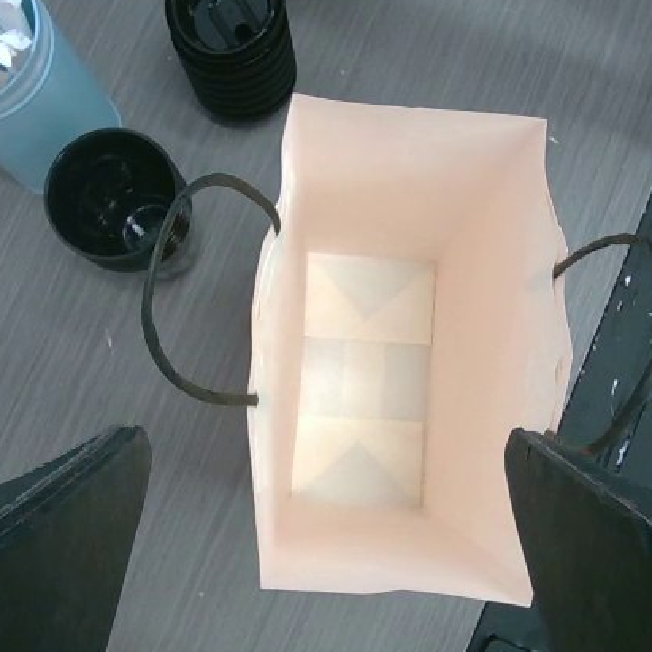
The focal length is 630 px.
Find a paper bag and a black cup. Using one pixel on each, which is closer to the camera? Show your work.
Paper bag: pixel (413, 338), depth ≈ 52.7 cm
Black cup: pixel (227, 21), depth ≈ 46.5 cm
Comparison: 46.5 < 52.7
Answer: black cup
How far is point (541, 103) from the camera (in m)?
0.547
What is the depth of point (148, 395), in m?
0.520
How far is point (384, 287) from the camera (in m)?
0.530
